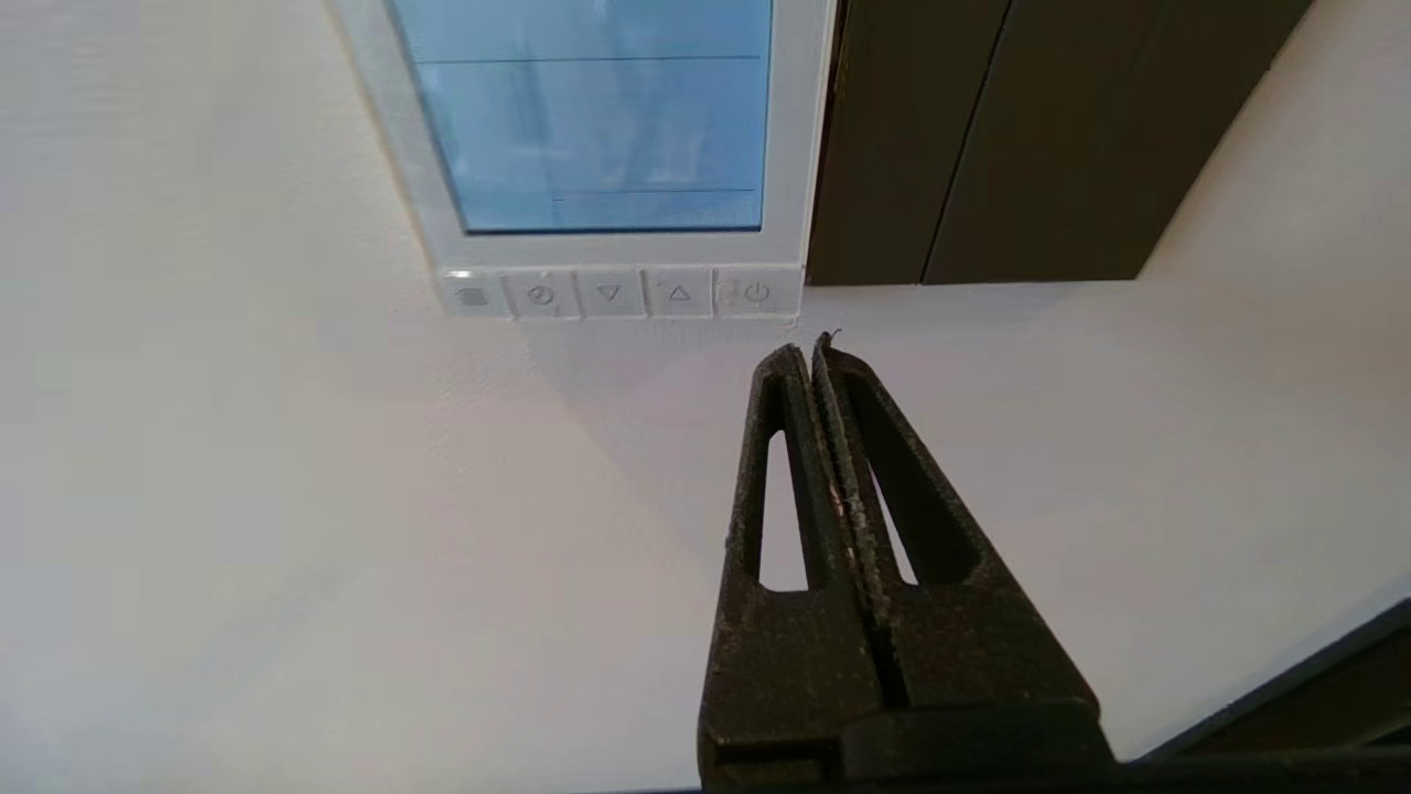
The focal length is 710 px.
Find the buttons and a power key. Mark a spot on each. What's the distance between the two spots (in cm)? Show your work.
Buttons: at (623, 294), depth: about 16.5 cm
Power key: at (756, 294), depth: about 16.4 cm
Offset in the image plane: about 3.1 cm
Depth offset = 16.5 - 16.4 = 0.1 cm
Distance = sqrt(offset in the image plane^2 + depth offset^2) = sqrt(3.1^2 + 0.1^2) = 3.1 cm
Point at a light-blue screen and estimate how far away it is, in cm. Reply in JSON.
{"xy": [595, 110], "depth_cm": 13.2}
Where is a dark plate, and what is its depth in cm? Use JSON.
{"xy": [937, 145], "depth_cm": 14.3}
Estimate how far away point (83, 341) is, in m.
0.206
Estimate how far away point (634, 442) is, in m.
0.241
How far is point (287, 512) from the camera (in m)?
0.271
